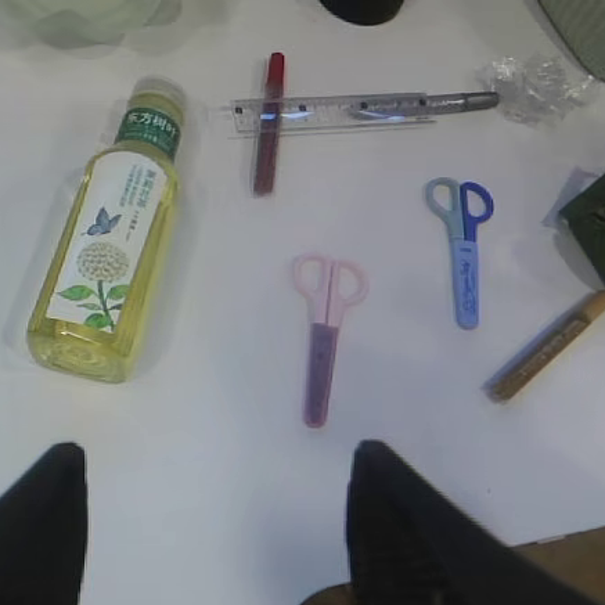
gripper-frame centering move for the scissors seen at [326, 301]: 78 millimeters to the right, 89 millimeters down
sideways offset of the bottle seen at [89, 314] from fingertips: 66 millimeters to the left
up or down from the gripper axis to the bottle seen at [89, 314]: down
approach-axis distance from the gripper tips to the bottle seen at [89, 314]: 240 millimeters
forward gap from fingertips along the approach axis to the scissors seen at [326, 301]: 335 millimeters
